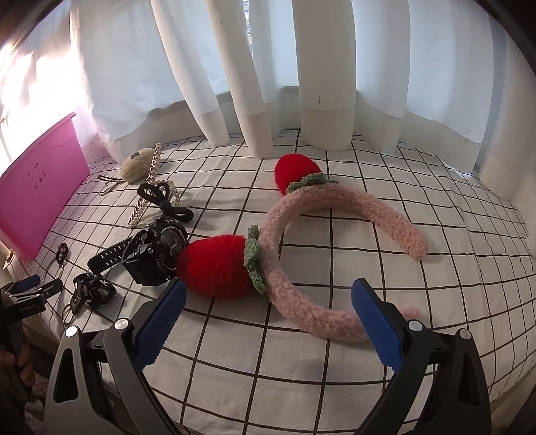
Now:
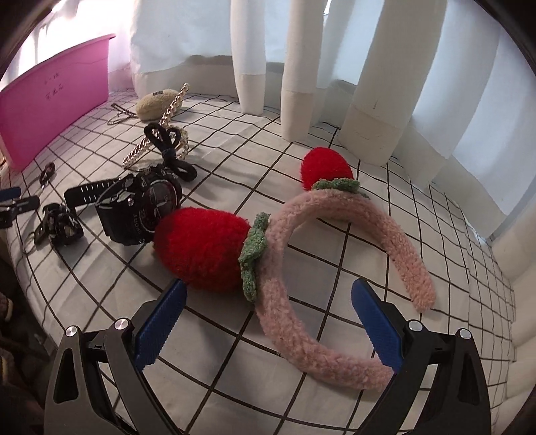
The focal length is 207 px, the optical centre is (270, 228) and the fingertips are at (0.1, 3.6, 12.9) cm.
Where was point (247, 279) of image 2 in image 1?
[254, 277]
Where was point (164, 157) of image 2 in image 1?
[162, 209]
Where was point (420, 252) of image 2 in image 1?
[403, 209]
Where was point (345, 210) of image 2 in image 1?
[320, 200]
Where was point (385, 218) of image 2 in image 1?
[357, 193]
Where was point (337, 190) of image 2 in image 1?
[307, 187]
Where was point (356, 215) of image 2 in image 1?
[332, 200]
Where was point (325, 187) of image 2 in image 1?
[296, 188]
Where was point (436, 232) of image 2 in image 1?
[415, 186]
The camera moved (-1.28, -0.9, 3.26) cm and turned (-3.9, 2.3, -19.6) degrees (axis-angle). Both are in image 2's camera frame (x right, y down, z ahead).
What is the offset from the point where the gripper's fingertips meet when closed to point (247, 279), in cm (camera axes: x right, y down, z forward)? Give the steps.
Same point in image 1: (254, 277)
Lens distortion: small
Corrected for the turn = (254, 277) rotated by (3.9, -2.3, 19.6) degrees = (233, 253)
Parallax in y = 253 − 279 = -26 px
Pixels from centre = 253 − 228 = 25 px
Depth = (focal length × move down − pixels from centre × move ahead) / parallax = (207 × (-0.9) − 25 × 3.26) / (-26) = (-186.3 − 81.5) / (-26) = -267.8 / (-26) = 10.3 cm
Right of the camera = (x − centre x) × depth / focal length = (247 − 270) × 10.3 / 207 = -1.1 cm
Down from the camera = (y − centre y) × depth / focal length = (279 − 228) × 10.3 / 207 = 2.5 cm
Offset = (right, down, depth) − fingertips = (-1.1, 2.5, 10.3) − (0.1, 3.6, 12.9) = (-1.2, -1.1, -2.6) cm
Between the fingers? maybe
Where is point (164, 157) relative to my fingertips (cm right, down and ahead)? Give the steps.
Same point in image 1: (162, 209)
Lens distortion: too large to triangulate
Estimated depth ≈ 16.5 cm
Right of the camera ≈ -9.8 cm
Down from the camera ≈ -6.5 cm
Offset = (right, down, depth) − fingertips = (-9.8, -6.5, 16.5) − (0.1, 3.6, 12.9) = (-9.9, -10.1, 3.6) cm
Between the fingers? no
